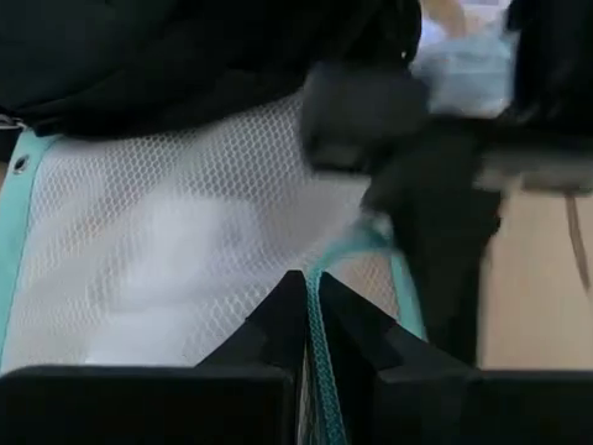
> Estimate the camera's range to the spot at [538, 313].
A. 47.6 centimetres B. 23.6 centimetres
B. 23.6 centimetres
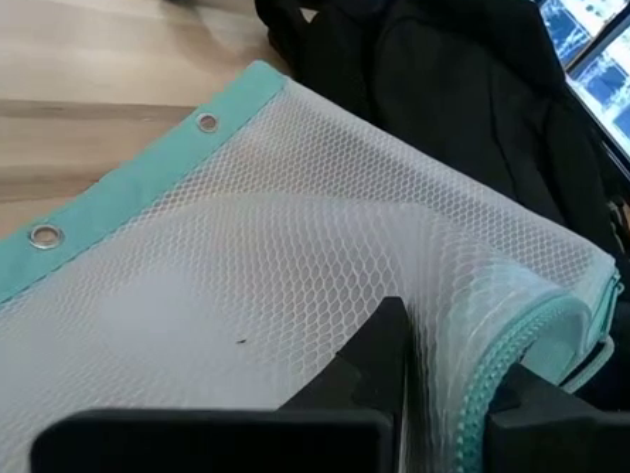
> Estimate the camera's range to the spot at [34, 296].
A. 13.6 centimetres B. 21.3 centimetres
B. 21.3 centimetres
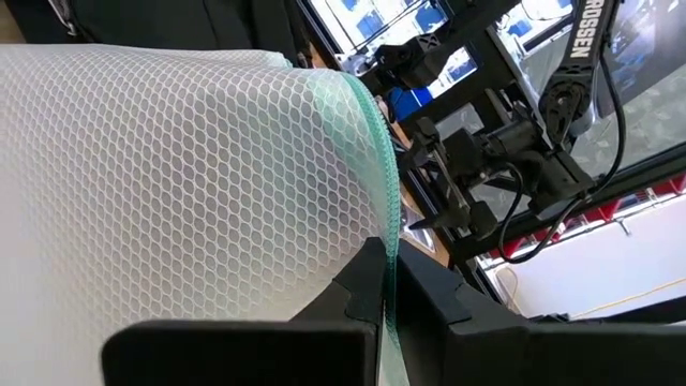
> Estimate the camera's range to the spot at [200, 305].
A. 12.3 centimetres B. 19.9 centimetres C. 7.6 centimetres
A. 12.3 centimetres
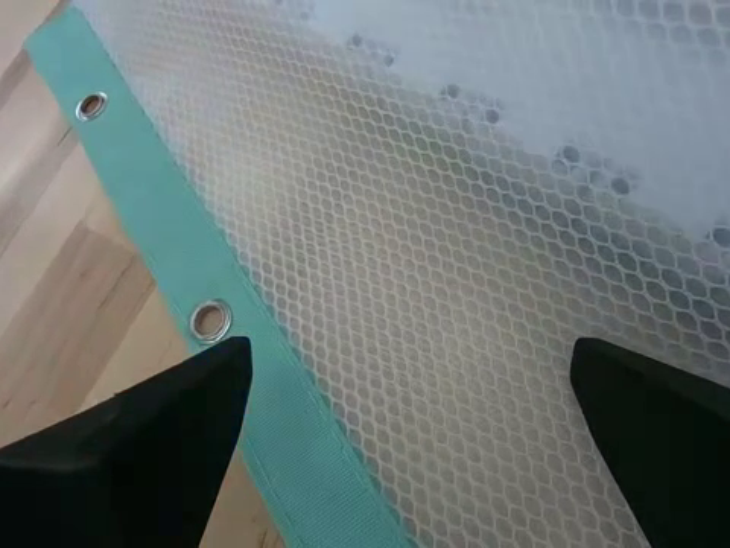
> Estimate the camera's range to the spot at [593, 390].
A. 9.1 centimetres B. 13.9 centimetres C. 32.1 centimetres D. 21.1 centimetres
A. 9.1 centimetres
